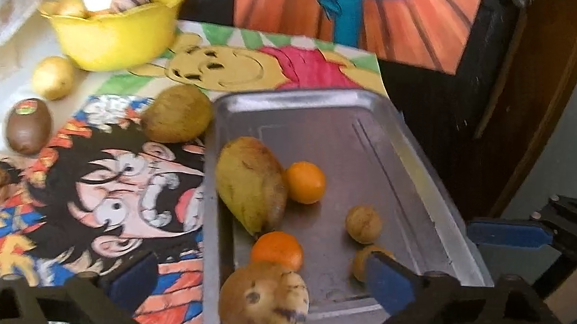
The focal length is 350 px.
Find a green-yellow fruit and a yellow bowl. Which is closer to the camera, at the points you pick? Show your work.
Green-yellow fruit: at (251, 186), depth ≈ 23.8 cm
Yellow bowl: at (102, 43), depth ≈ 37.7 cm
Compare the depths: 23.8 < 37.7
Closer: green-yellow fruit
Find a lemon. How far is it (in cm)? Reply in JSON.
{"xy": [53, 79], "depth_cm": 35.4}
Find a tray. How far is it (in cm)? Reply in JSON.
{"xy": [353, 134], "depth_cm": 35.2}
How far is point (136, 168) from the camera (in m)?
0.300
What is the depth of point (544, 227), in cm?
14.9
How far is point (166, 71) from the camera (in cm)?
45.2
